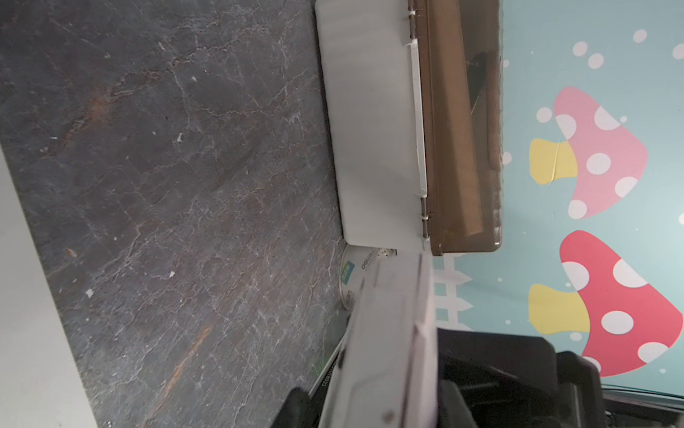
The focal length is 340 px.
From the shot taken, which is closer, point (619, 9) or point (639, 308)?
point (619, 9)

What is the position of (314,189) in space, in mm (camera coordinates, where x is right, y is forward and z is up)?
(-33, 441, 29)

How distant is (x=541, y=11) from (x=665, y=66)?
17.4cm

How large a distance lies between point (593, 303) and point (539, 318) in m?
0.092

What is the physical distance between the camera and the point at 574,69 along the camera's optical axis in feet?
1.543

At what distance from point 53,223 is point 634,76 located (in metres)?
0.633

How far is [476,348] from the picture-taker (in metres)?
0.140

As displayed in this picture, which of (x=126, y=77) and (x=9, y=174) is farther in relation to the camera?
(x=126, y=77)

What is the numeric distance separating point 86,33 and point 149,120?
2.17 inches

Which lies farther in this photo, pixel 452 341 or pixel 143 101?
pixel 143 101

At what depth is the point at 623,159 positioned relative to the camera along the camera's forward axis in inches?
18.74

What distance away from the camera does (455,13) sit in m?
0.367

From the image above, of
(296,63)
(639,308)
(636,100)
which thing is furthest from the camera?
(639,308)

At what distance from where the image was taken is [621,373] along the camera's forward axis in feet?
1.900

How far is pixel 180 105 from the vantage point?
27.0cm

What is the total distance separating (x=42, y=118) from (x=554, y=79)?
57.2cm

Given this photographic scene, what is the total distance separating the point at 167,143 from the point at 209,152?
0.125 feet

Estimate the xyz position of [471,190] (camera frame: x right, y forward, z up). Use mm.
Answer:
(158, 405, 27)

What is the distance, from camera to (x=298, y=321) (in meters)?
0.408

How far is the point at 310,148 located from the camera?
432 millimetres

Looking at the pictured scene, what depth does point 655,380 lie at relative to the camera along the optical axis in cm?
55.6

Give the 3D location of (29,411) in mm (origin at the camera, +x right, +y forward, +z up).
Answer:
(-160, 190, -95)

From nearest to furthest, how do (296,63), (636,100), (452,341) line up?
(452,341) < (296,63) < (636,100)
